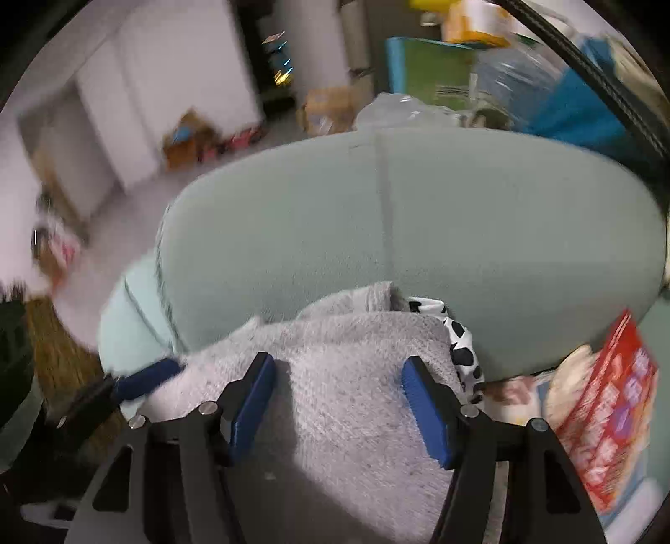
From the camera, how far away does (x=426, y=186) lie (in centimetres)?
15.7

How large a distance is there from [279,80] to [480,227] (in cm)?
415.1

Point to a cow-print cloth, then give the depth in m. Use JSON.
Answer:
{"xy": [461, 356], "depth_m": 0.133}

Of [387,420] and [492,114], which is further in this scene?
[492,114]

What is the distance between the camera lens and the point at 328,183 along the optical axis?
0.166 m

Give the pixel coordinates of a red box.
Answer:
(603, 414)

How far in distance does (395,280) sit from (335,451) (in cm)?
10.6

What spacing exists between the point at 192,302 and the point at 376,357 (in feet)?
0.483

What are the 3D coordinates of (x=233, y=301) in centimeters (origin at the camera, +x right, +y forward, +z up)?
(-7.3, 17.2, -0.7)

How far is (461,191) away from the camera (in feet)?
0.506

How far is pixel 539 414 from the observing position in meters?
0.186

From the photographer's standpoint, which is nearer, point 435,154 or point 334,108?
point 435,154

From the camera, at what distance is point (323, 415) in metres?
0.095

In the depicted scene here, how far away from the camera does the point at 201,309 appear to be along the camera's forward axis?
0.585ft

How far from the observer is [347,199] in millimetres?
163

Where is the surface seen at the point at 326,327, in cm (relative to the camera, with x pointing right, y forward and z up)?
(-0.5, 12.2, -1.7)

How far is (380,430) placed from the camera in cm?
8.9

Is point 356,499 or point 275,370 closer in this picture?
point 356,499

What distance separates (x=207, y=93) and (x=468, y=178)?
3399mm
